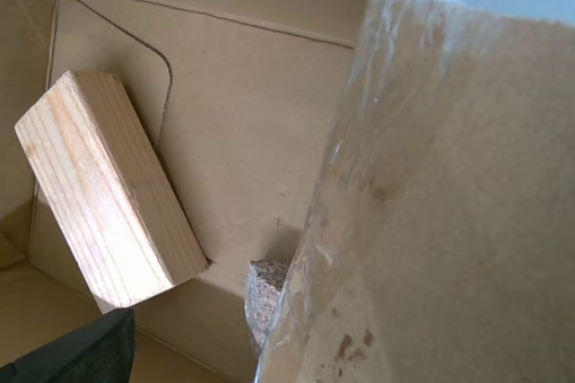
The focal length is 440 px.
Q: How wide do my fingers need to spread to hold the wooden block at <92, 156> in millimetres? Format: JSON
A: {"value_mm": 68}
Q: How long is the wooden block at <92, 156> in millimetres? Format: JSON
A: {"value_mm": 123}
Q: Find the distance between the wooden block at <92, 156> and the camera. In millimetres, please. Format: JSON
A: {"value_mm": 233}
